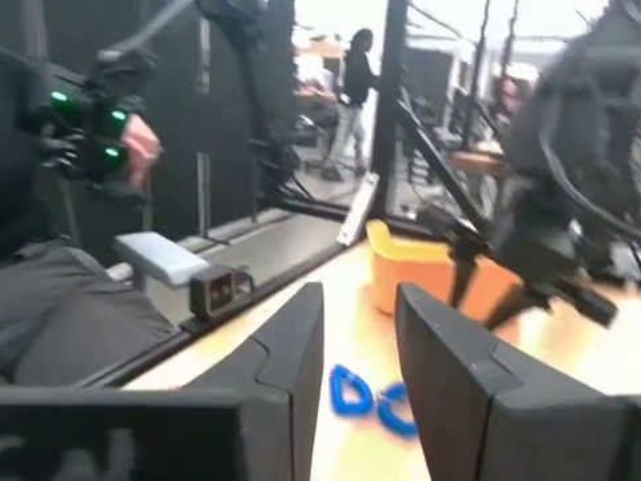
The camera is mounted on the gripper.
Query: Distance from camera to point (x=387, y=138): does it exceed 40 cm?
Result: yes
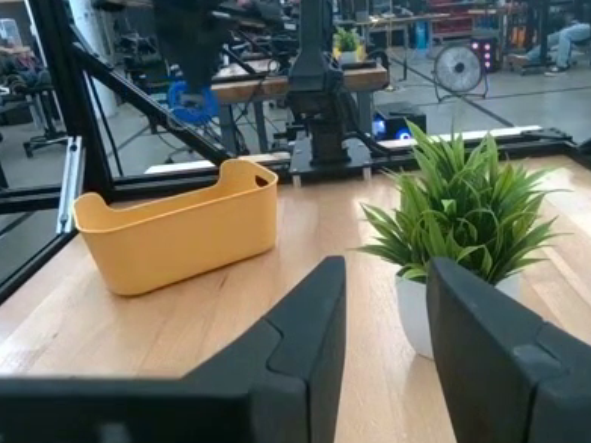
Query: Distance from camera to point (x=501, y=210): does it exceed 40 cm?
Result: no
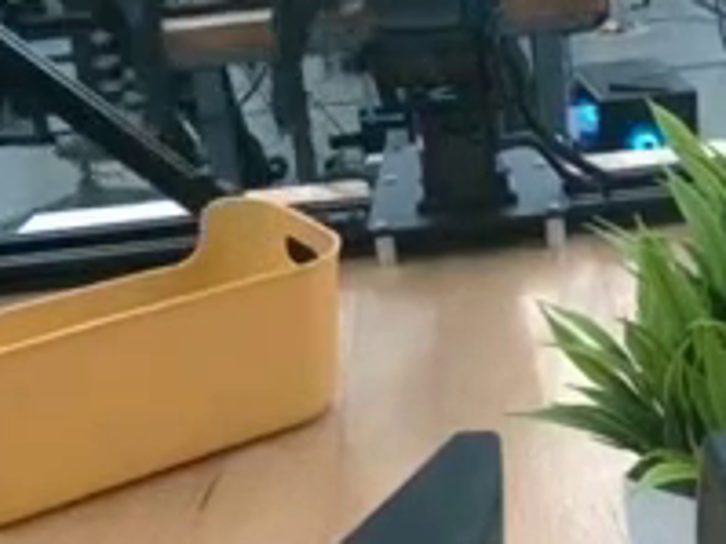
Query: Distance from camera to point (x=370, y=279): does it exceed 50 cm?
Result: yes
